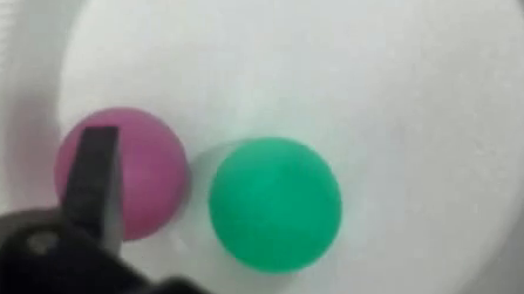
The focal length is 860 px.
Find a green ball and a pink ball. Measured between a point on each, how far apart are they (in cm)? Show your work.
Green ball: pixel (276, 192), depth ≈ 24.6 cm
Pink ball: pixel (156, 169), depth ≈ 24.7 cm
Difference in the image plane ≈ 3.5 cm
Depth difference = 24.7 - 24.6 = 0.1 cm
Distance = √(difference in the image plane² + depth difference²) = √(3.5² + 0.1²) = 3.5 cm
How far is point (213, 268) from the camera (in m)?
0.283
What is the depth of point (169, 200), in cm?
25.0
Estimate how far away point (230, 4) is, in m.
0.270
